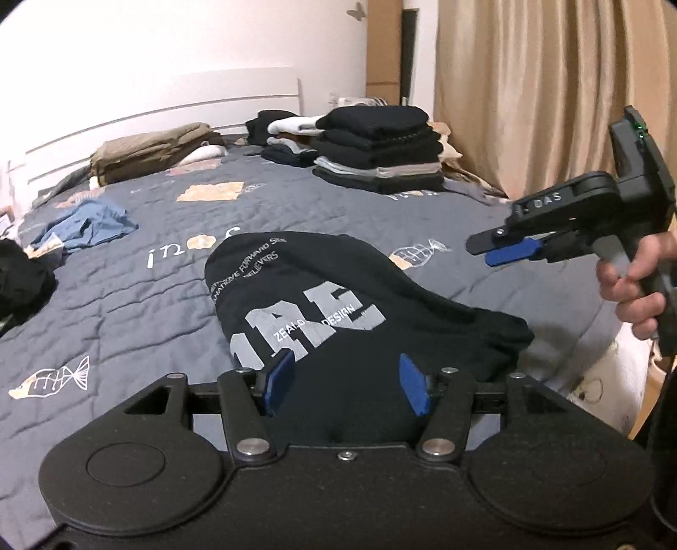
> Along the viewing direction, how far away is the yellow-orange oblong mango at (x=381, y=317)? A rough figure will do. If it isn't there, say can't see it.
can't see it
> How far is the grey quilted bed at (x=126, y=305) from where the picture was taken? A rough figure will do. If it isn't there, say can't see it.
Roughly 371 mm
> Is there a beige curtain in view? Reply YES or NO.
YES
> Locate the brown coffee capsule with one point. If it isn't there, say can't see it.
can't see it
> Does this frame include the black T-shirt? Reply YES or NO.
YES
